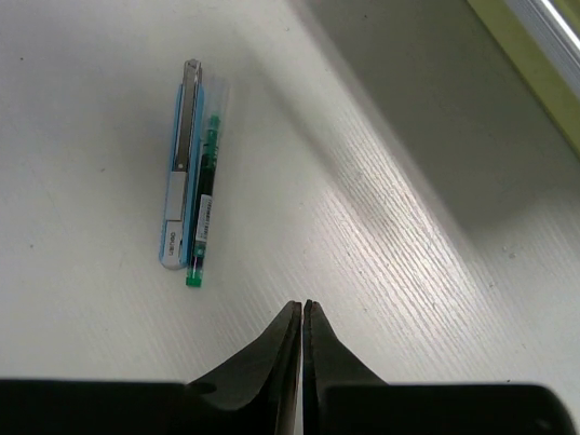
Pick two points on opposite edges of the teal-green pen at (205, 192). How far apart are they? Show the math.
Real size: about 14.2 cm
Endpoints: (196, 287), (217, 78)
Apparent size = sqrt((217 - 196)^2 + (287 - 78)^2) = 210 px
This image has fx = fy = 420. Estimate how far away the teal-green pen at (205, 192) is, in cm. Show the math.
Distance from the camera = focal length * real size / apparent size = 420 * 14.2 / 210 = 28.4 cm
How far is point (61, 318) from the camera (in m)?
0.27
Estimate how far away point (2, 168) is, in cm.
28.8
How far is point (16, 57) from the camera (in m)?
0.30
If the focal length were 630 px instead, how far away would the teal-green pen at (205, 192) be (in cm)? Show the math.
Distance from the camera = focal length * real size / apparent size = 630 * 14.2 / 210 = 42.6 cm
